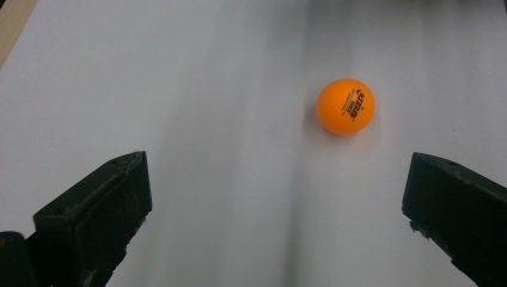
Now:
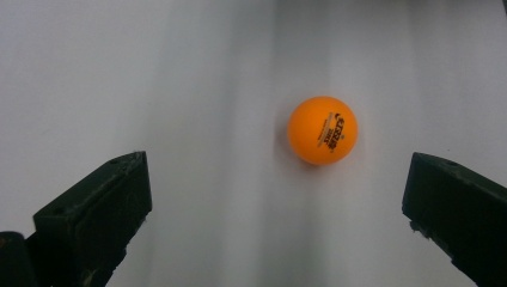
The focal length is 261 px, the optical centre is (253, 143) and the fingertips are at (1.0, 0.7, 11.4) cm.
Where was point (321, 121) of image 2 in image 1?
[345, 95]
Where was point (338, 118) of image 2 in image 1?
[360, 93]
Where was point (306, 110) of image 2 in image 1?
[332, 88]
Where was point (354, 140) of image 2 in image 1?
[372, 113]
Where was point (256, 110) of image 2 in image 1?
[288, 93]
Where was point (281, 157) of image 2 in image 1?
[308, 131]
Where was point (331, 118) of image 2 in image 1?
[354, 93]
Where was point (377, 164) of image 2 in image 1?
[390, 140]
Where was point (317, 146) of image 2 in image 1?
[341, 115]
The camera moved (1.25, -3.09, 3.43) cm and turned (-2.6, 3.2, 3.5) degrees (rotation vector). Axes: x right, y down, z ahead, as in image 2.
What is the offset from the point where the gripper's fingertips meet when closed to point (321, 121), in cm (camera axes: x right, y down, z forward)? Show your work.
In image 1: (345, 95)
Lens distortion: small
Corrected for the turn = (345, 95) rotated by (2.6, -3.2, -3.5) degrees = (326, 79)
Shift in y = 79 - 121 = -42 px
Pixels from centre = 79 - 143 = -64 px
Depth = (focal length * move down - pixels from centre * move ahead) / shift = (261 * (-3.09) - (-64) * 3.43) / (-42) = (-806.49 - (-219.52)) / (-42) = -586.97 / (-42) = 14.0 cm
Right of the camera = (x - centre x) * depth / focal length = (321 - 253) * 14.0 / 261 = 3.6 cm
Down from the camera = (y - centre y) * depth / focal length = (121 - 143) * 14.0 / 261 = -1.2 cm
Offset = (right, down, depth) - fingertips = (3.6, -1.2, 14.0) - (1.0, 0.7, 11.4) = (2.6, -1.9, 2.6) cm
Between the fingers? no
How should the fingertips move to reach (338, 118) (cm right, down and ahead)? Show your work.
In image 1: (360, 93)
Lens distortion: small
Corrected for the turn = (360, 93) rotated by (2.6, -3.2, -3.5) degrees = (341, 76)
Shift in y = 76 - 118 = -42 px
Pixels from centre = 76 - 143 = -67 px
Depth = (focal length * move down - pixels from centre * move ahead) / shift = (261 * (-3.09) - (-67) * 3.43) / (-42) = (-806.49 - (-229.81)) / (-42) = -576.68 / (-42) = 13.7 cm
Right of the camera = (x - centre x) * depth / focal length = (338 - 253) * 13.7 / 261 = 4.5 cm
Down from the camera = (y - centre y) * depth / focal length = (118 - 143) * 13.7 / 261 = -1.3 cm
Offset = (right, down, depth) - fingertips = (4.5, -1.3, 13.7) - (1.0, 0.7, 11.4) = (3.5, -2.0, 2.3) cm
Between the fingers? no
